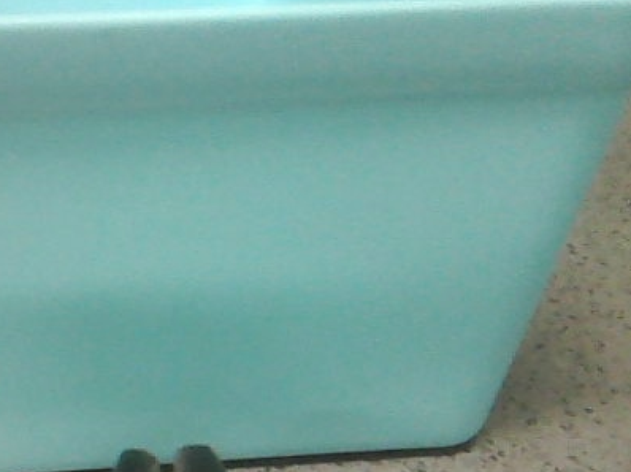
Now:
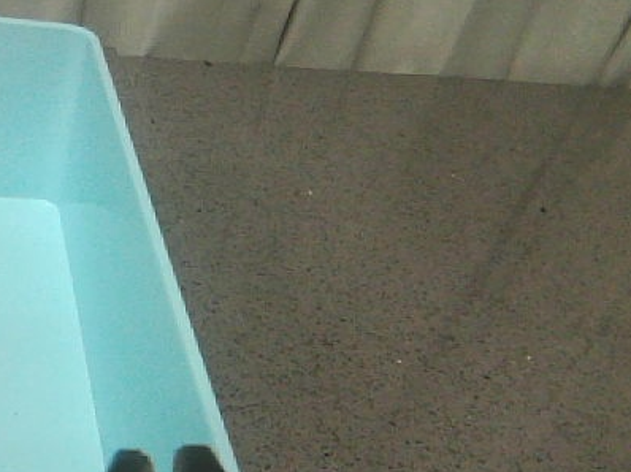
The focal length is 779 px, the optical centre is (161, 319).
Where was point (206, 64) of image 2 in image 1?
out of view
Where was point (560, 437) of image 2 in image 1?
out of view
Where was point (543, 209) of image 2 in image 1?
out of view
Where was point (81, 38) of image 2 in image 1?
out of view
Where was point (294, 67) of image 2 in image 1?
out of view
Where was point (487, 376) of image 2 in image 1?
out of view
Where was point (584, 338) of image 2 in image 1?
out of view
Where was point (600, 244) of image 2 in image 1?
out of view
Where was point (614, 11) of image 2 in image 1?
out of view
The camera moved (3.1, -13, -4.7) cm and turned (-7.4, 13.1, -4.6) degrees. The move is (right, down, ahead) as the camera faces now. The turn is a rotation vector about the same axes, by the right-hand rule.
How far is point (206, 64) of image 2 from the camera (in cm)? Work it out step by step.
Same point in image 1: out of view, so can't triangulate
Estimated depth ≈ 63.8 cm
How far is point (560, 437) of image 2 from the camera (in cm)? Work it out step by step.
Same point in image 1: out of view, so can't triangulate
Estimated depth ≈ 39.0 cm
